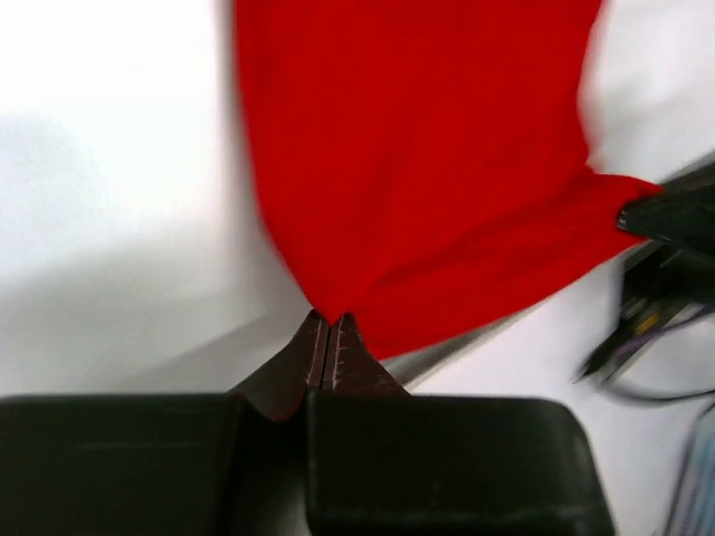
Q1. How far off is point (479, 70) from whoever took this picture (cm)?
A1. 21.5 centimeters

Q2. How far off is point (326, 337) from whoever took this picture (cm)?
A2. 11.6 centimeters

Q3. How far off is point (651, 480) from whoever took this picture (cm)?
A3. 57.6 centimeters

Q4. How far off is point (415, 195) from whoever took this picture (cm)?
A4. 20.5 centimeters

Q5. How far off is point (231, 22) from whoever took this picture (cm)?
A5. 15.8 centimeters

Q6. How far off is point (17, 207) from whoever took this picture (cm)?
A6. 13.5 centimeters

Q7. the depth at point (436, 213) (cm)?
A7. 21.3 centimeters

